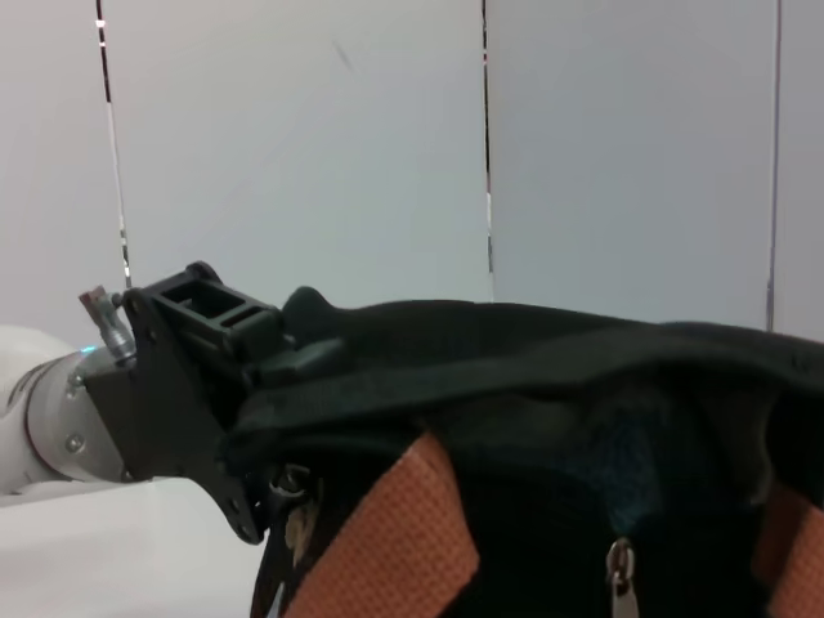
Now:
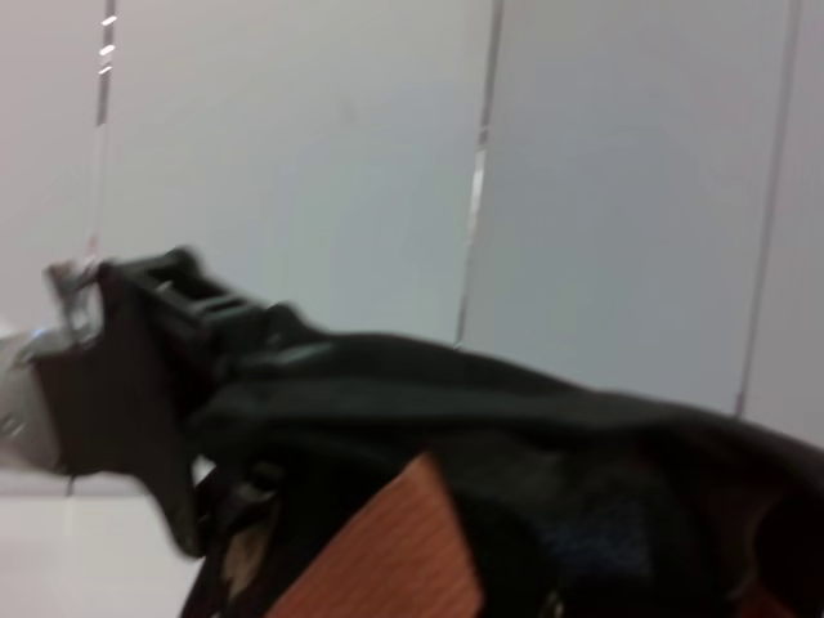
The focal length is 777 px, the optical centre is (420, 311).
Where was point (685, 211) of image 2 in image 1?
[694, 110]
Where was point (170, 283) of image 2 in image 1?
[189, 302]
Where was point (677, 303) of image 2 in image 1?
[698, 203]
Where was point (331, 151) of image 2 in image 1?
[334, 104]
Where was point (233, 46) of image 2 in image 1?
[221, 16]
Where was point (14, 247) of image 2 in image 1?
[52, 251]
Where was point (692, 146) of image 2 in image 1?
[692, 41]
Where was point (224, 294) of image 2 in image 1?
[240, 303]
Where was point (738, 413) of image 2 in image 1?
[770, 305]
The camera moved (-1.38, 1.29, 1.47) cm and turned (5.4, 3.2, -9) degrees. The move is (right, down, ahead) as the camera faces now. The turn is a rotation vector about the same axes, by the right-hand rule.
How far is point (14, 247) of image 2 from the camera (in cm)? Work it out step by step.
Match in image 1: (52, 251)
Lens distortion: small
Without the rotation = (52, 251) rotated by (-5.4, -3.2, 9) degrees = (9, 262)
Parallax in y = 262 - 247 = 15 px
Pixels from centre = 262 - 311 = -49 px
Depth = (focal length · move down - pixels from centre · move ahead) / parallax = (777 · 1.29 - (-49) · 1.47) / 15 = (1002.33 - (-72.03)) / 15 = 1074.36 / 15 = 71.6 cm
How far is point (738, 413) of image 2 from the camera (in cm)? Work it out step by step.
Match in image 1: (770, 305)
Lens distortion: small
Without the rotation = (770, 305) rotated by (-5.4, -3.2, 9) degrees = (712, 428)
Parallax in x = 712 - 738 = -26 px
Pixels from centre = 712 - 420 = 292 px
Depth = (focal length · move right - pixels from centre · move ahead) / parallax = (777 · (-1.38) - 292 · 1.47) / (-26) = (-1072.26 - 429.24) / (-26) = -1501.5 / (-26) = 57.8 cm
